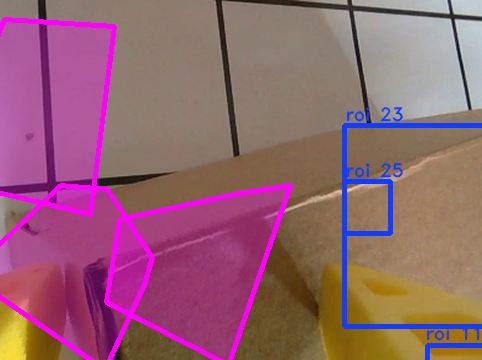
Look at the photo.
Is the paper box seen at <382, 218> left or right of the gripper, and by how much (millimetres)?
It's 40mm right.
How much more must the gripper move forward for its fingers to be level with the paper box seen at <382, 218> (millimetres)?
I'd say 12mm.
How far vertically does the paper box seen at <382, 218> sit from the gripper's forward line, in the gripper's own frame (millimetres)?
Moving 7mm up aligns it.
